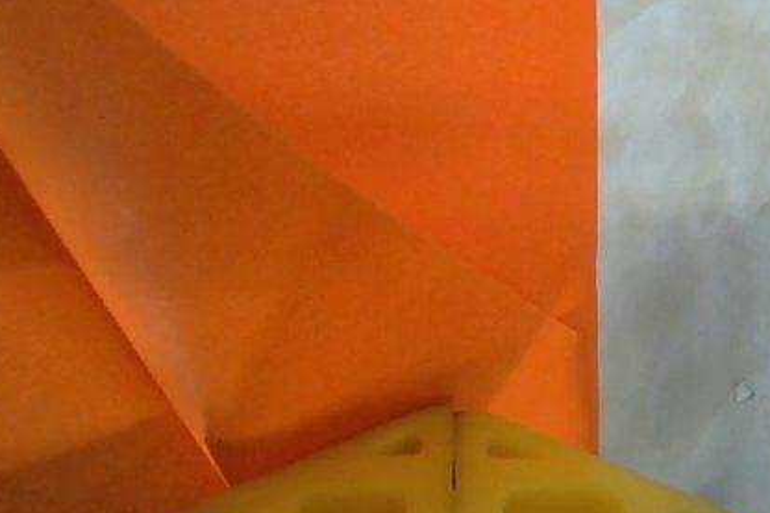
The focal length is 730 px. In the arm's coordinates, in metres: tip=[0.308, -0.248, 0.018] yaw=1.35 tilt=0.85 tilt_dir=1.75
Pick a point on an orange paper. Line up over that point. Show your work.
Orange paper: at (228, 208)
Spot straight below the gripper: (428, 435)
Error right in the picture ~ -0.031 m
Error up in the picture ~ 0.036 m
Picture right, in the arm's axes = (cos(yaw), sin(yaw)) = (cos(1.35), sin(1.35)) = (0.219, 0.976)
Picture up, in the arm's axes = (-sin(yaw), cos(yaw)) = (-0.976, 0.219)
Move = error right * picture right + error up * picture up = -0.031 * (0.219, 0.976) + 0.036 * (-0.976, 0.219) = (-0.042, -0.022) m
Goal = tip + move = (0.308, -0.248) + (-0.042, -0.022) = (0.266, -0.270) m
Distance to move = sqrt((-0.042)**2 + (-0.022)**2) = 0.047 m
Already lined up (within 0.02 m)? 0.047 >= 0.02, so no
